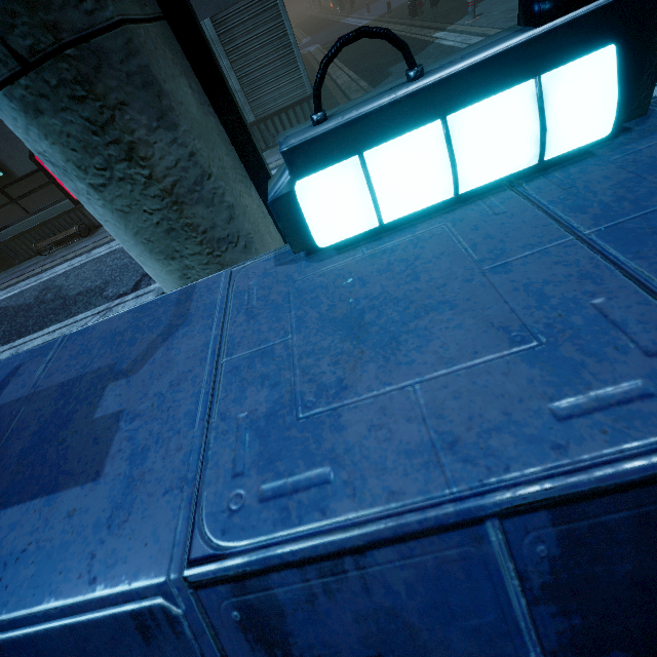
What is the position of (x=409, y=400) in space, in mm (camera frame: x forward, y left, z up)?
(797, -195, -176)

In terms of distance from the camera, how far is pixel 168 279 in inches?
83.7

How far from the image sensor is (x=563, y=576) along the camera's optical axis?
2.03ft

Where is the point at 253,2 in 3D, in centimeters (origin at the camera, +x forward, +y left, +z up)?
(748, 172, 743)

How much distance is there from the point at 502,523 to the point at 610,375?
0.38 metres

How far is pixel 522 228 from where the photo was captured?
1.05m

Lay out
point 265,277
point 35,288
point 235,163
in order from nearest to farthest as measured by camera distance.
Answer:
point 265,277 → point 235,163 → point 35,288

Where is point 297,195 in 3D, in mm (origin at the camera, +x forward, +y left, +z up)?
(1170, 112, 473)

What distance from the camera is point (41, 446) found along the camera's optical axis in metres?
1.18

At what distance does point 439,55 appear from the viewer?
10.0 m

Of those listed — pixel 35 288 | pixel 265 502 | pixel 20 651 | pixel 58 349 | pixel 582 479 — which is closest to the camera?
pixel 582 479

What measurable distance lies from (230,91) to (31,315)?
8.41 metres

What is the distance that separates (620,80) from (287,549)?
1.65 metres

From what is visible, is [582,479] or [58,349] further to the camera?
[58,349]

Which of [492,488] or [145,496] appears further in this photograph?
[145,496]

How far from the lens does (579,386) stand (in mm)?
685

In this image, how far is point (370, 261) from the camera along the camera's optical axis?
3.98 ft

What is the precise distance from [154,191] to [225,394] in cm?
128

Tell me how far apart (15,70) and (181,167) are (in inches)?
25.9

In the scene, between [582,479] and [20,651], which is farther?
[20,651]

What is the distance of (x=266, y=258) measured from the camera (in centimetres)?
150

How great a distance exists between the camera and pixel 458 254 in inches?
42.3

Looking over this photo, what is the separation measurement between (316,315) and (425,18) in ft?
64.0
